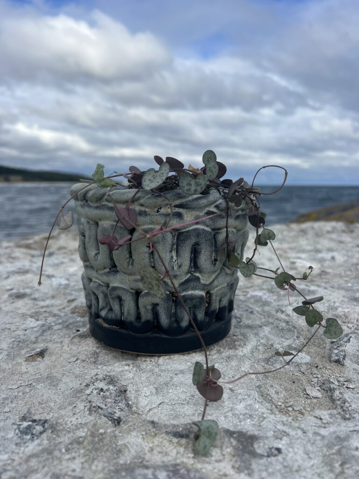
What distance is point [17, 371] from the camera at (inches)? -> ~13.9 in
What distance is point [297, 366] from the camera at (inches)? -> ~14.1 in
What distance is the pot base from the camera at (inches)? -> ~14.4 in
What distance is the heart-shaped leaf seen at [205, 436] from the camera at (inches)? -> ~10.9 in
What distance is point [338, 305] from the camera at (inches)? -> ~17.6 in
